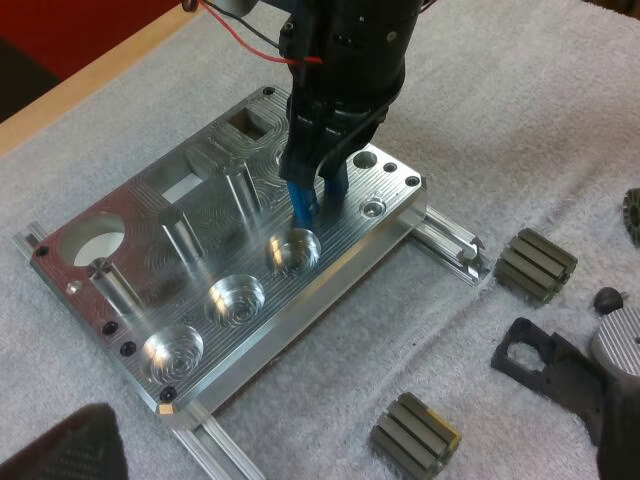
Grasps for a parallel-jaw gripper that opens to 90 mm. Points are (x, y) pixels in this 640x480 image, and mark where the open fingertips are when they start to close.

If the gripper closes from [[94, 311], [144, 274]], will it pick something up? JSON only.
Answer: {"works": true}

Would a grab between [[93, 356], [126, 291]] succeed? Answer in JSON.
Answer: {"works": false, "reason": "finger_hits_object"}

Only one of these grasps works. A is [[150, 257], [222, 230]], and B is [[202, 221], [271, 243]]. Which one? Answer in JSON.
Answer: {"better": "A", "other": "slips"}

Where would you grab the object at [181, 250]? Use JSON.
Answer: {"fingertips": [[160, 257], [211, 230]]}

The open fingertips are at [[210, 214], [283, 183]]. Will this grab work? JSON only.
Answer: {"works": false, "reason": "blocked"}

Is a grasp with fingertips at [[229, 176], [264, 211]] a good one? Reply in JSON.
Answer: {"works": false, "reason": "blocked"}

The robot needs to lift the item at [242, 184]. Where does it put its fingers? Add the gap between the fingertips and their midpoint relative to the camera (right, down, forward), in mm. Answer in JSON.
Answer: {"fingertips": [[233, 218], [258, 170]], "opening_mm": 44, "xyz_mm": [-60, -41, 429]}

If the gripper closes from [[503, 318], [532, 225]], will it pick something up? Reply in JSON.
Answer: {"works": true}

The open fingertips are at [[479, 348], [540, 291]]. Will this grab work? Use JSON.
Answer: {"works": false, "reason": "finger_hits_object"}

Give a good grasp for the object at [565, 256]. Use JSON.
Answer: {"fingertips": [[523, 327], [535, 227]]}

